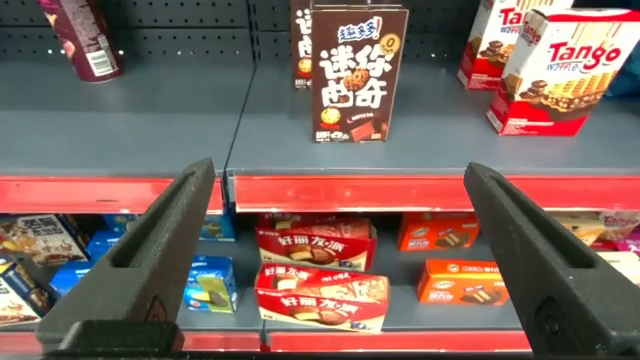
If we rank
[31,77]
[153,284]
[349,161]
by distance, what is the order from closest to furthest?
1. [153,284]
2. [349,161]
3. [31,77]

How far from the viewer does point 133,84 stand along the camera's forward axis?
52.5 cm

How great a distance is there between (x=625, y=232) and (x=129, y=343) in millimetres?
965

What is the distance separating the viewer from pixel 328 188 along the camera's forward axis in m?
0.383

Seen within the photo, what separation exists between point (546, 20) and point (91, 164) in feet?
1.696

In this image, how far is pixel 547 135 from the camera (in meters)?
0.416

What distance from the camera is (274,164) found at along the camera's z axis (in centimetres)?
38.2

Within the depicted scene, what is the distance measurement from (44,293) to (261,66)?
1.948ft

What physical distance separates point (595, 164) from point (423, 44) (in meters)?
0.355

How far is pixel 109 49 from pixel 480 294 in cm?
79.9

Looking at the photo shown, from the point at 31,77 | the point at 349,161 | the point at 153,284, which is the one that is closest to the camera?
the point at 153,284

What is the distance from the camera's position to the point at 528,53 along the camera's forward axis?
360 millimetres

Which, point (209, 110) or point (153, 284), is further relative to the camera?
point (209, 110)

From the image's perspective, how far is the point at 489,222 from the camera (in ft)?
0.350

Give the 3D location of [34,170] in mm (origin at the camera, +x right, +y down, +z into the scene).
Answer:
(-319, -8, 375)

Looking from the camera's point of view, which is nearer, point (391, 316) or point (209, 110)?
point (209, 110)

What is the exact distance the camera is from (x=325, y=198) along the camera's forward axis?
15.34 inches

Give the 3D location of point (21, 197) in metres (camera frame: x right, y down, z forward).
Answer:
(-0.339, 0.023, 0.381)

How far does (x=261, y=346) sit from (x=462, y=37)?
2.289 feet

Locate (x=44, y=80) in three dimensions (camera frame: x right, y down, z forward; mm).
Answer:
(-439, -157, 535)

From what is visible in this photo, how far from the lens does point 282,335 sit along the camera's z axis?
626 mm

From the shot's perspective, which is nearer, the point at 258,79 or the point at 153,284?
the point at 153,284

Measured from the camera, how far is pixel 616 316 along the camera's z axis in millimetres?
65
